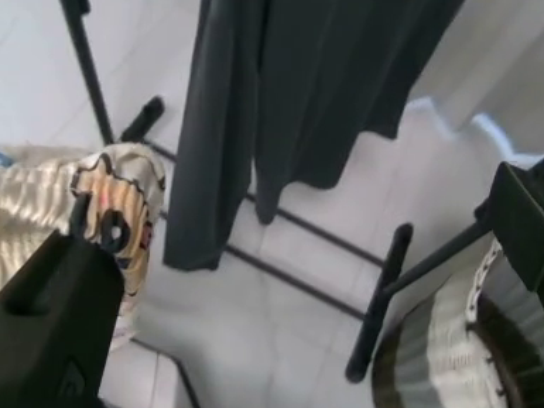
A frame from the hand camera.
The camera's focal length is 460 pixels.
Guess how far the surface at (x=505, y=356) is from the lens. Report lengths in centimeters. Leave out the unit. 94.4
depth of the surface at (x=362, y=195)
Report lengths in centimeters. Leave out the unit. 119.2
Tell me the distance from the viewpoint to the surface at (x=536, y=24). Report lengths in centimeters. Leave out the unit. 100.2
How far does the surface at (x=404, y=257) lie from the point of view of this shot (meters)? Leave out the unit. 1.133
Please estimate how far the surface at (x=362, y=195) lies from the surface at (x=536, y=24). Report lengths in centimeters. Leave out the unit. 57.2
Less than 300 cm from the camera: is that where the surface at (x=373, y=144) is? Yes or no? yes
